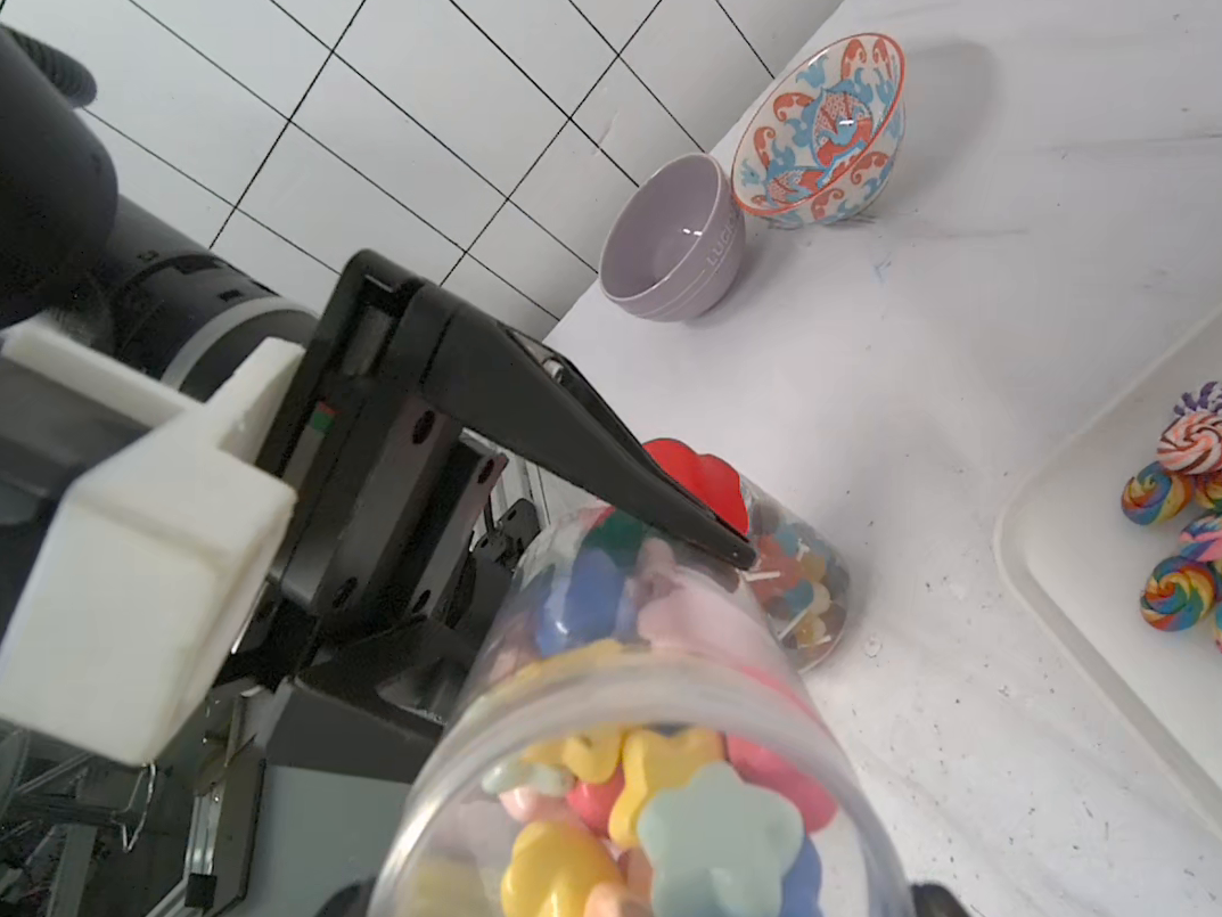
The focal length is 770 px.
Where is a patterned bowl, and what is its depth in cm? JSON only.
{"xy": [818, 148], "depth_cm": 52.2}
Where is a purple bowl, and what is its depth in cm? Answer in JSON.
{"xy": [688, 272], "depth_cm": 50.2}
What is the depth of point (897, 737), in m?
0.346
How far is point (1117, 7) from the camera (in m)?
0.415
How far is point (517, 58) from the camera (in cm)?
60.7
